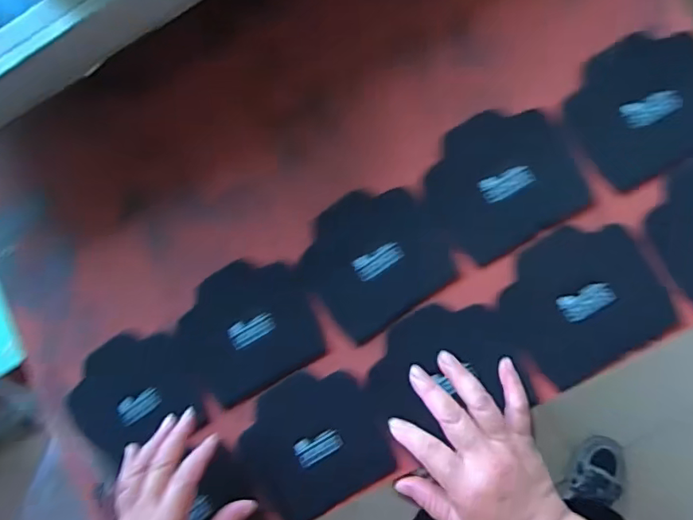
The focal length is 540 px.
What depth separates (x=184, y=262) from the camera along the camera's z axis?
1.803ft

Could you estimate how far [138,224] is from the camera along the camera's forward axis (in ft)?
1.889

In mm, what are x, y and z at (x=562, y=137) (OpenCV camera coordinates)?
(193, -109, 473)

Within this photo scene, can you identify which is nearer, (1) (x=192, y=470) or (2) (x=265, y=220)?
(1) (x=192, y=470)

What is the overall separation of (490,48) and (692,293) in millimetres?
277

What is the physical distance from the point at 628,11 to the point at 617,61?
4.4cm

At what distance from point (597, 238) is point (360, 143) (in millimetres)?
231

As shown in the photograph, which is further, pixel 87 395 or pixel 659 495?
pixel 659 495

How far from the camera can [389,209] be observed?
1.659 ft

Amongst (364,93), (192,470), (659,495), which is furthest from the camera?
(659,495)

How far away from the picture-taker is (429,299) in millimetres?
484

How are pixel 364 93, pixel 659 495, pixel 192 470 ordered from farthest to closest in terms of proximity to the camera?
pixel 659 495, pixel 364 93, pixel 192 470

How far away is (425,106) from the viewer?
50.1 centimetres

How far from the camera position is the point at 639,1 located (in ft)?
1.508

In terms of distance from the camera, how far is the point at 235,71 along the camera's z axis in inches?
21.71

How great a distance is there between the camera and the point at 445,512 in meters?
0.395

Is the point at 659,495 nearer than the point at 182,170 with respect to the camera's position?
No

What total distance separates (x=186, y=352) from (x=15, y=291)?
0.218 m

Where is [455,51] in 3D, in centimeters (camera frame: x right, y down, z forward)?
(10.2, -19.4, 50.0)

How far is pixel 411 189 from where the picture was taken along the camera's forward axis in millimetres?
499

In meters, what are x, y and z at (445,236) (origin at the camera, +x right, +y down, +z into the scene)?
(0.091, -0.022, 0.488)

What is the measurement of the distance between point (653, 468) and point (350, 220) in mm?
1138

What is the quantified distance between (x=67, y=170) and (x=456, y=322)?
17.77 inches
